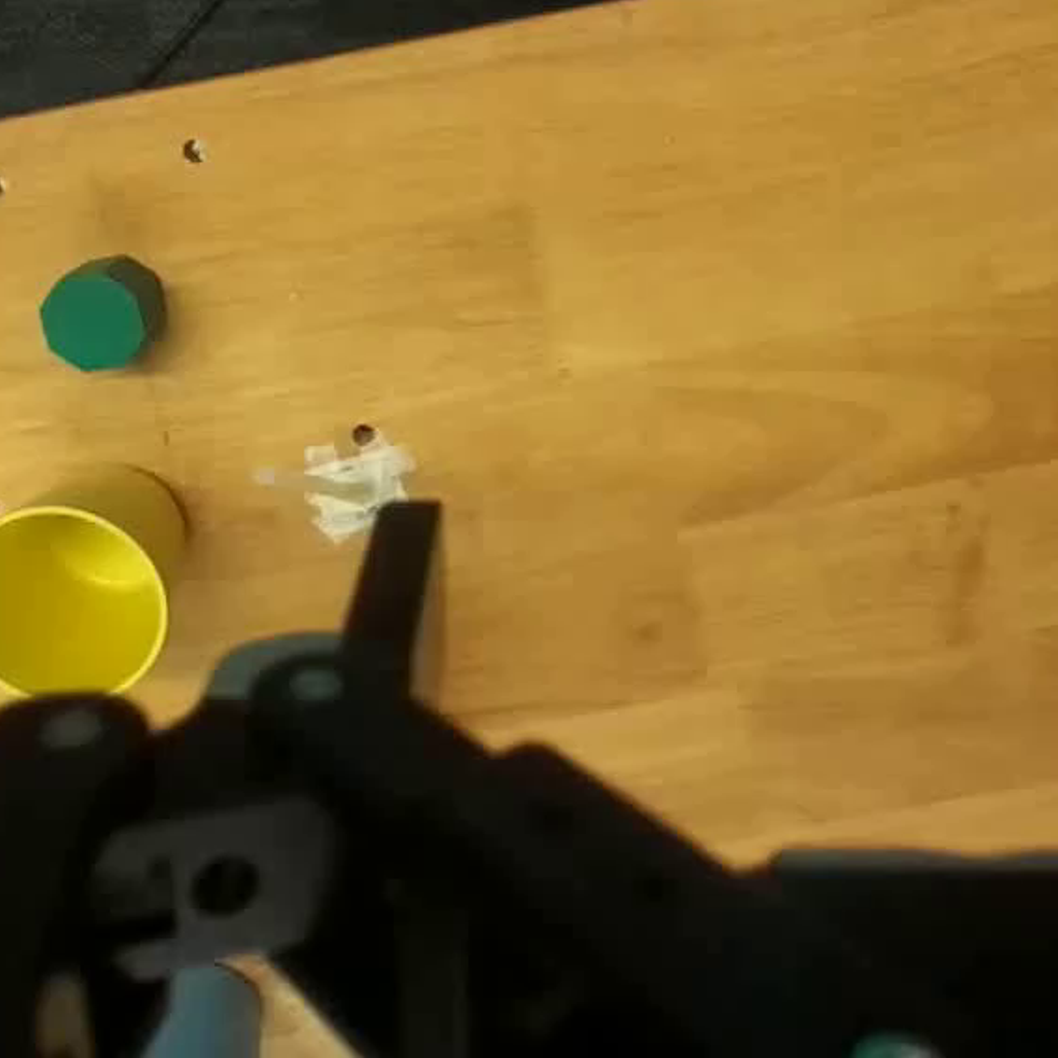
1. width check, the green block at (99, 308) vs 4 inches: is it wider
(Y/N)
N
